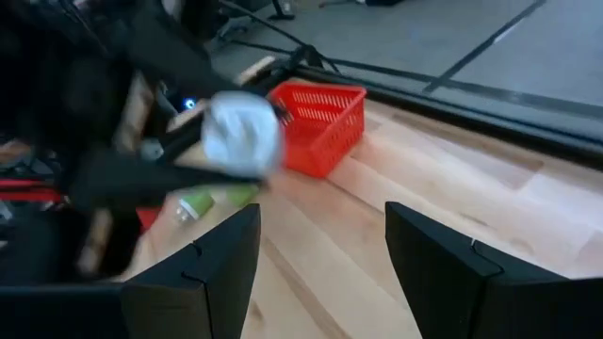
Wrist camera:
the spot at (x=558, y=25) depth ... 178.9 centimetres.
camera-to-spot at (x=591, y=163) distance ... 23.9 centimetres.
nearest to cam (the spot at (x=538, y=36)|the spot at (x=587, y=159)) ... The spot at (x=587, y=159).
Euclidean distance the spot at (x=287, y=194) to the spot at (x=290, y=232) ... 5.5 centimetres.
straight-line distance the spot at (x=591, y=163) to the spot at (x=538, y=36) ... 209.1 centimetres.
